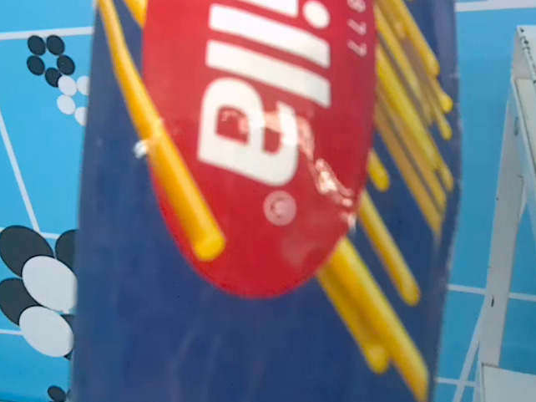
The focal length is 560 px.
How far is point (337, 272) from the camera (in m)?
0.064
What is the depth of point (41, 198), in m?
0.460
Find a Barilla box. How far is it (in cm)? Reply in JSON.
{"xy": [275, 149], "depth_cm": 6.7}
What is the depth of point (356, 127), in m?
0.071
